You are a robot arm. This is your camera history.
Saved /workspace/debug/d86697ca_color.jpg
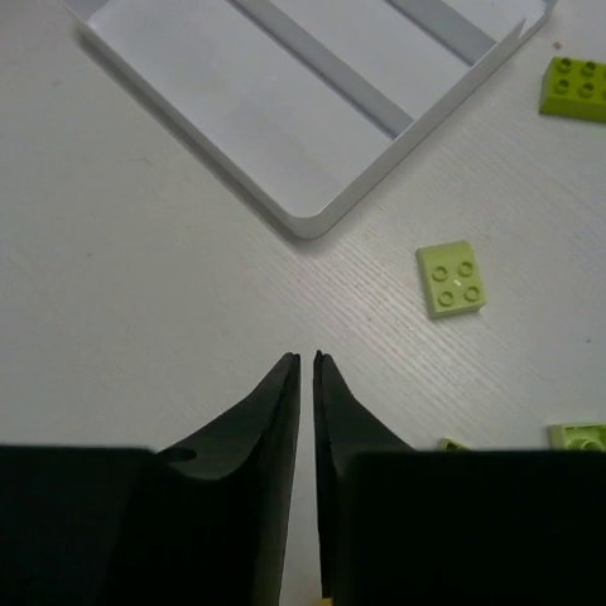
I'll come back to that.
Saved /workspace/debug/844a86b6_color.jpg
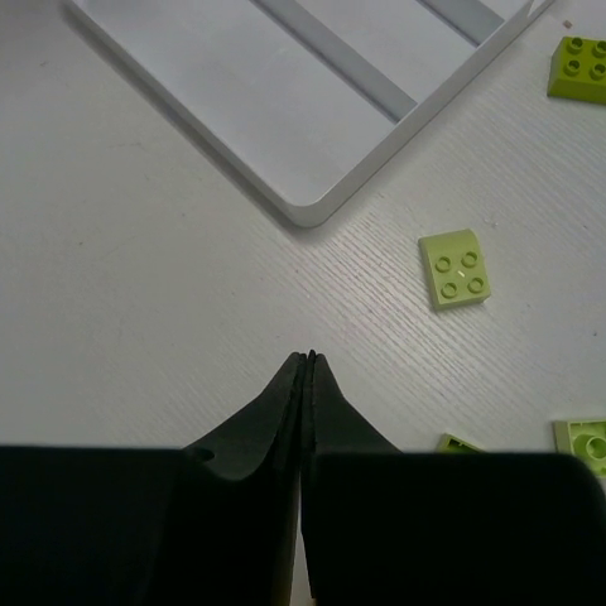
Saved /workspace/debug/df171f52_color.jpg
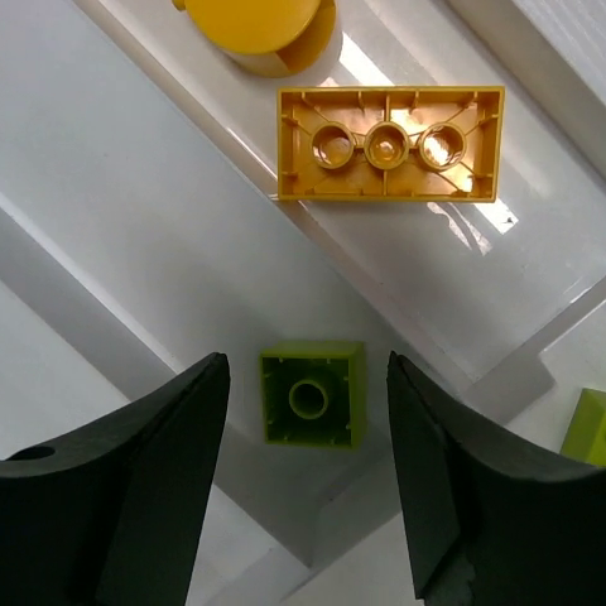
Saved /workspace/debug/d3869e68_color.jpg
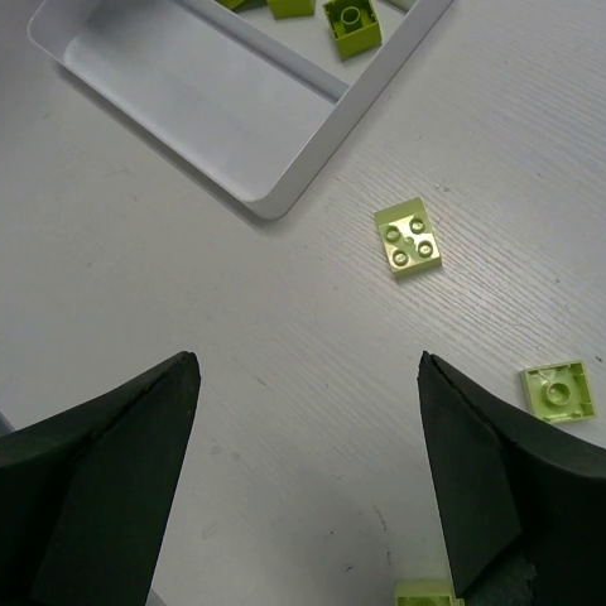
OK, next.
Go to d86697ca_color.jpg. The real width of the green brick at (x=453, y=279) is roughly 3.5 cm.
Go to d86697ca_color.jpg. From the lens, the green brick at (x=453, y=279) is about 30.4 cm away.
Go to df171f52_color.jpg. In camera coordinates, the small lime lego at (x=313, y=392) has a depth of 16.7 cm.
